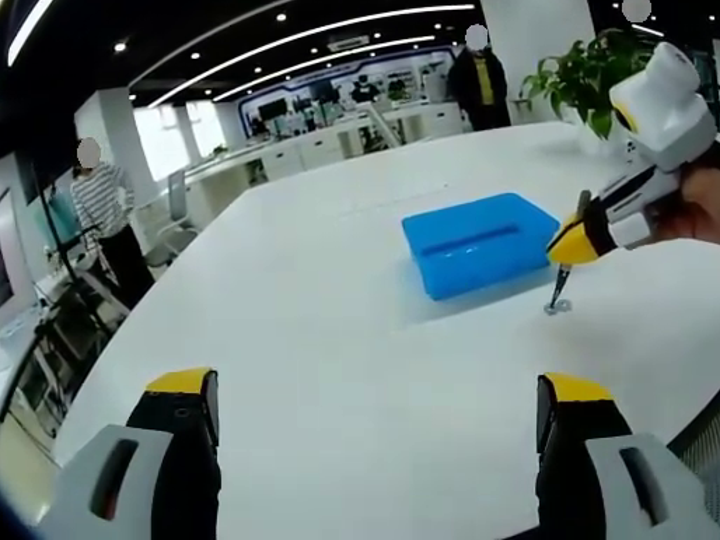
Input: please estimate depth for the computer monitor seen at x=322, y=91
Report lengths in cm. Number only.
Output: 479.6
